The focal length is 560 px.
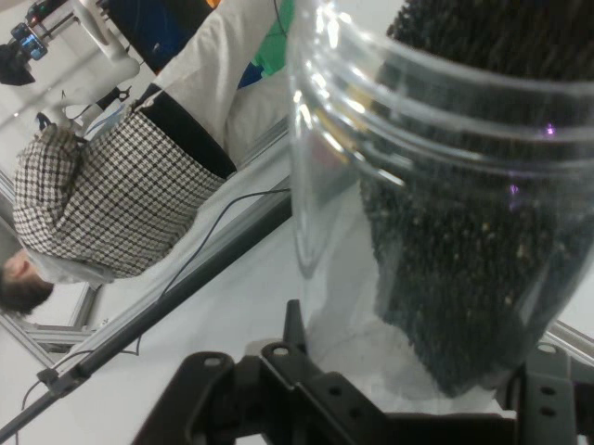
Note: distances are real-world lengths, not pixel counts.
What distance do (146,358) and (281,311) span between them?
2.039ft

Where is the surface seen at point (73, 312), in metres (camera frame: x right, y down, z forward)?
(-1.040, 0.422, 2.635)

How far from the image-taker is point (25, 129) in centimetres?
342.8

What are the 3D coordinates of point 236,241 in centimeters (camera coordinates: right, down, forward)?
(-8.2, 2.6, 75.5)

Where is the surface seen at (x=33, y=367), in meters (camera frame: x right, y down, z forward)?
(-0.953, 0.526, 2.051)

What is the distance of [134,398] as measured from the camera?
1.71 m

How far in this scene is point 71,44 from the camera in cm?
342.4

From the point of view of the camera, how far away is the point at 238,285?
6.175 feet

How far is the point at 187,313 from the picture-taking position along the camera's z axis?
1980mm

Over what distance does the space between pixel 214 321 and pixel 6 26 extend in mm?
1729

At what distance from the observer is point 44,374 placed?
733 mm

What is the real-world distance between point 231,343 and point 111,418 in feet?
1.50

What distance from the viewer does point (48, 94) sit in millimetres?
3420

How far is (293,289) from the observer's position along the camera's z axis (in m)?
1.60

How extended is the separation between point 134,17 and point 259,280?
1658 millimetres

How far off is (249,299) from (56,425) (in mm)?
846

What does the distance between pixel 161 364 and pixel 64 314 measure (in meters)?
1.13

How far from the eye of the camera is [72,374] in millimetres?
722
